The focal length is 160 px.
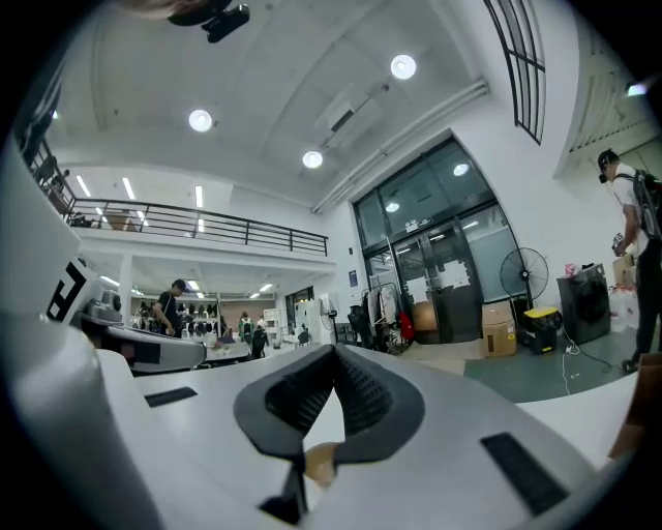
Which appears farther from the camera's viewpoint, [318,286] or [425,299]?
[318,286]

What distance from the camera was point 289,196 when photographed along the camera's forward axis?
529.6 cm

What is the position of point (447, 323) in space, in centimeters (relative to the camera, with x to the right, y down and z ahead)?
(242.3, 119.9, 293.2)

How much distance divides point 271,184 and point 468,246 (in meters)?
6.08

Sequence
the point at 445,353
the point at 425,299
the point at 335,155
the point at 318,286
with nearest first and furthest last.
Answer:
1. the point at 445,353
2. the point at 425,299
3. the point at 335,155
4. the point at 318,286

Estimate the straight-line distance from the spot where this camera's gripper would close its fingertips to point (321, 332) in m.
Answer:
5.41

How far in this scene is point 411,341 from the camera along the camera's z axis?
3483mm

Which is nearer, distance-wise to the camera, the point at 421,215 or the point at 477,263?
the point at 477,263

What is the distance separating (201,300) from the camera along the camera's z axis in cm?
333.3

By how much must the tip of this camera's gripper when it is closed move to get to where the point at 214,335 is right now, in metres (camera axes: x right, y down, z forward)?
(-1.929, 1.014, 1.912)

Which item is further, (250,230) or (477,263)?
(250,230)

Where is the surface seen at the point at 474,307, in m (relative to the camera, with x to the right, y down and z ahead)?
(2.785, 0.794, 2.537)

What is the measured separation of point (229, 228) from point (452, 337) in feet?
20.25

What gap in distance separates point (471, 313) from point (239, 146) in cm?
777.9

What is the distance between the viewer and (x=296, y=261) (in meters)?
4.50

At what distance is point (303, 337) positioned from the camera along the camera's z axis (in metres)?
5.48

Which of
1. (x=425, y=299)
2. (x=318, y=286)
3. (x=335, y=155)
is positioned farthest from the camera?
(x=318, y=286)

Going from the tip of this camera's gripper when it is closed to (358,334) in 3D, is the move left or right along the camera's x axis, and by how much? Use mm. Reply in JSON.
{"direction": "right", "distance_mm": 431}

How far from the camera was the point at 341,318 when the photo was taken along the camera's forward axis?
5.00m

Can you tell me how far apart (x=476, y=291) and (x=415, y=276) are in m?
1.42

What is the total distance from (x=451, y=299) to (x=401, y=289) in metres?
1.23

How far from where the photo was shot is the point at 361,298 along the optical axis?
4.50 m

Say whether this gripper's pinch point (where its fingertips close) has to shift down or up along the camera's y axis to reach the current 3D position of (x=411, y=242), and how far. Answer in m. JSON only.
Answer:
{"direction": "up", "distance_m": 0.714}

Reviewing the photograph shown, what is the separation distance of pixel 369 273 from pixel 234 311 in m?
6.28

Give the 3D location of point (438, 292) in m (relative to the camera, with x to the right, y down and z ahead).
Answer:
(2.279, 0.532, 3.167)

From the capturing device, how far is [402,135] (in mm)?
3212

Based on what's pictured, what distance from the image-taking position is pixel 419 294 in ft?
11.52
